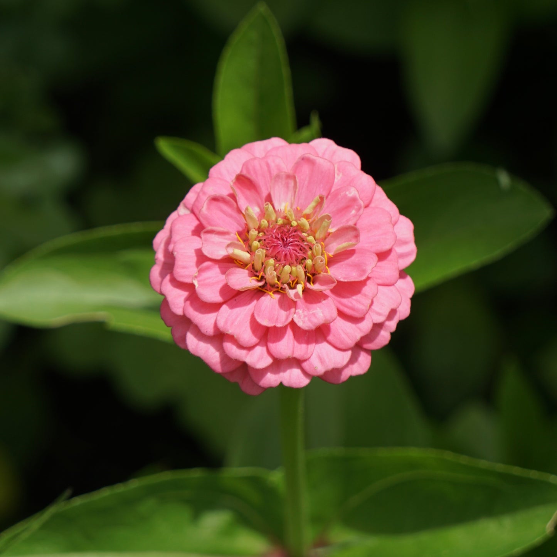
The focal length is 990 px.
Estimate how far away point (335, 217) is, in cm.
24.0
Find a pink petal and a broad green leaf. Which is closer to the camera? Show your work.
Pink petal: pixel (281, 374), depth ≈ 22.5 cm
Broad green leaf: pixel (253, 84), depth ≈ 28.3 cm
Comparison: 22.5 < 28.3
Closer to the camera: pink petal
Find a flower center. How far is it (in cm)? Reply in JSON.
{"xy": [285, 245], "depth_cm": 24.5}
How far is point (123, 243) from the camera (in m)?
0.293
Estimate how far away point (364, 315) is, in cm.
22.5
